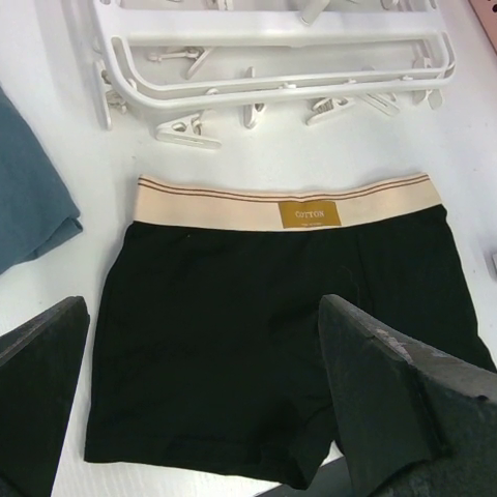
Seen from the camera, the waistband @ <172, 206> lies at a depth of 33.9 centimetres.
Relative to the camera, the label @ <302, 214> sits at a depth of 37.7 centimetres.
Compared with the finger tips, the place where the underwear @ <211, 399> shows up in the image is lower.
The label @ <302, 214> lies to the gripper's right.
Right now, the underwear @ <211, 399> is 19.4 centimetres from the gripper tips.
